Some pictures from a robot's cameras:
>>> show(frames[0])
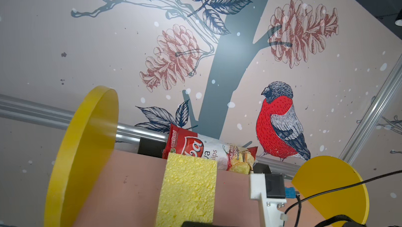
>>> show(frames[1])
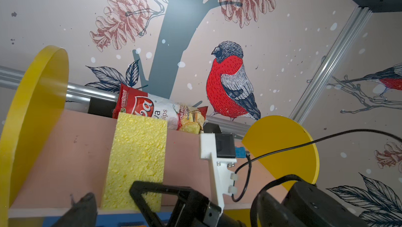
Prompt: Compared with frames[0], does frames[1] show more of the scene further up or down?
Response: down

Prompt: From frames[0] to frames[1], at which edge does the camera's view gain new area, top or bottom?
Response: bottom

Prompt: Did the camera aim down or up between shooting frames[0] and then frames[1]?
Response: down

